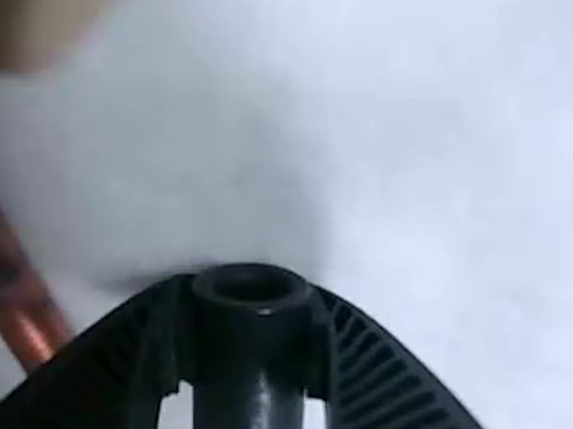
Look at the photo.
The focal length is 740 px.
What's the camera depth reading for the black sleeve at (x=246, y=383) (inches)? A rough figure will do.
5 inches
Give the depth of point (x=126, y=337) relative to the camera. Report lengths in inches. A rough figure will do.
4 inches
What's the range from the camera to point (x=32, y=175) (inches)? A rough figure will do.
4 inches
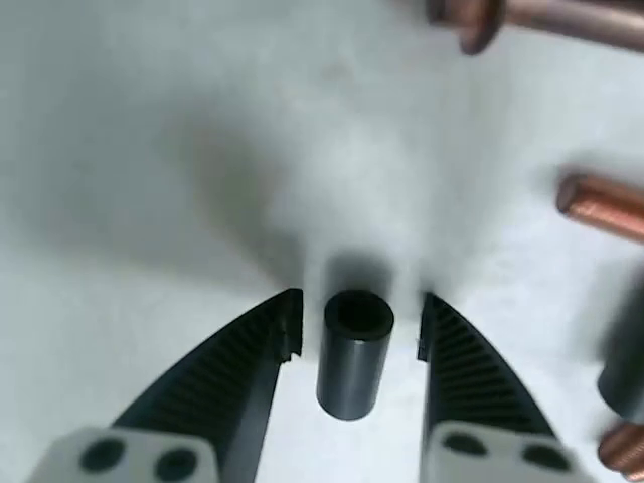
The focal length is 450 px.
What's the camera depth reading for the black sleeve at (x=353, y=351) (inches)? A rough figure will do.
5 inches
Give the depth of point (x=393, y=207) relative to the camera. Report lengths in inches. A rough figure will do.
4 inches
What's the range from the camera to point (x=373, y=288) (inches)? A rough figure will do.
5 inches
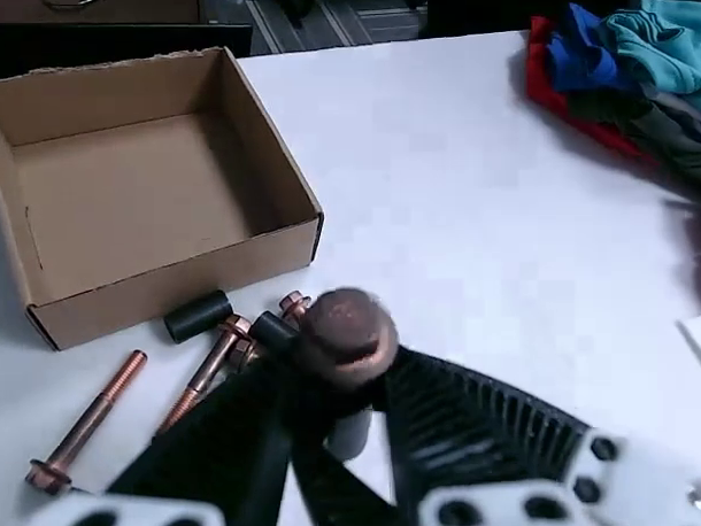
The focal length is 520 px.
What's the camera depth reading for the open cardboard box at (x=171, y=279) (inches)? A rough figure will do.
10 inches
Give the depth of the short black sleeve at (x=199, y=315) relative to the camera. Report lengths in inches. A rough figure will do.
11 inches
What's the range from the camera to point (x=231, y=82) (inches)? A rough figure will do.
14 inches
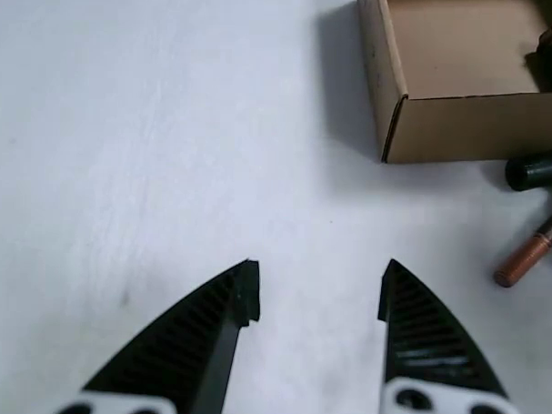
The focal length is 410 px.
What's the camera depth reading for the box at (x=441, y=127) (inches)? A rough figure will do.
8 inches
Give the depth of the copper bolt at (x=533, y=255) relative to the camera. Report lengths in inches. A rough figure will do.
7 inches
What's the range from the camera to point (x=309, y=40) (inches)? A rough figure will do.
11 inches
